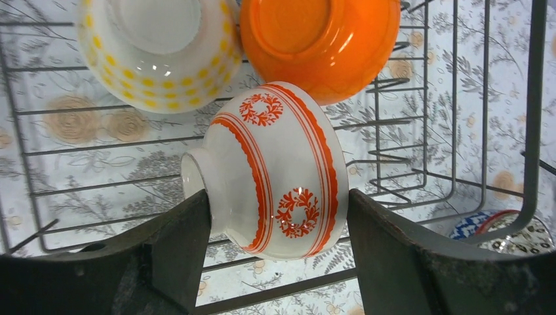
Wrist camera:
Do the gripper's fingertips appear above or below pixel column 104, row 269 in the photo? In the photo, the gripper's fingertips are above pixel column 104, row 269.
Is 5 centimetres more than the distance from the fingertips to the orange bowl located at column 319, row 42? no
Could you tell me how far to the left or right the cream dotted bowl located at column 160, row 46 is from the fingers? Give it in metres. For the cream dotted bowl located at column 160, row 46: 0.074 metres to the left.
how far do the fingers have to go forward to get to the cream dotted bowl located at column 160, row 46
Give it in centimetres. 8.5 centimetres along the approach axis.
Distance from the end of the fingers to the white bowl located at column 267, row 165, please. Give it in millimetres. 26 millimetres from the fingertips.
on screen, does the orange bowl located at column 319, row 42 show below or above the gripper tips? The orange bowl located at column 319, row 42 appears above the gripper tips in the picture.
